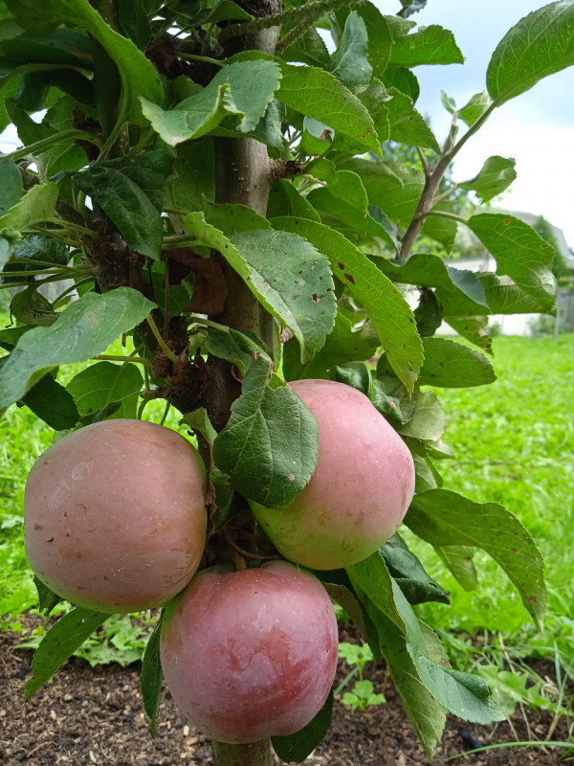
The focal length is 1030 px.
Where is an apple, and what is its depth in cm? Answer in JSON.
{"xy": [116, 515], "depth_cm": 43.1}
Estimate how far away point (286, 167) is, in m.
0.53
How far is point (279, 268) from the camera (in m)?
0.43
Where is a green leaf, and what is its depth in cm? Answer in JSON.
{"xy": [367, 295], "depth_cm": 47.3}
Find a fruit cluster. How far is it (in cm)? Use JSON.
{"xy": [223, 610], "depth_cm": 45.3}
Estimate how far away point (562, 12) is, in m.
0.56
